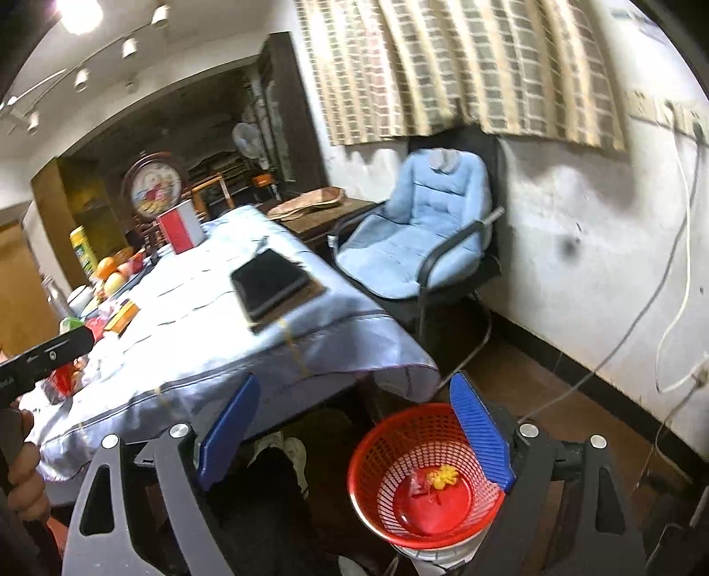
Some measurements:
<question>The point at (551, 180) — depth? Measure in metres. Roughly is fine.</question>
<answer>Approx. 0.59 metres</answer>
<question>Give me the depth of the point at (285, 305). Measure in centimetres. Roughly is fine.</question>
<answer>Approx. 26 centimetres</answer>
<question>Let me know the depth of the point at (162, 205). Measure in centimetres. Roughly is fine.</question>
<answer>Approx. 71 centimetres</answer>
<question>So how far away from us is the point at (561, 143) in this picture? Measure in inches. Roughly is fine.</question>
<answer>Approx. 19 inches</answer>
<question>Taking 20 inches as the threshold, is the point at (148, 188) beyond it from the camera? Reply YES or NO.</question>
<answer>YES</answer>
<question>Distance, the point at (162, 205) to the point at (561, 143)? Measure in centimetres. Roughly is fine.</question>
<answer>Approx. 124 centimetres</answer>
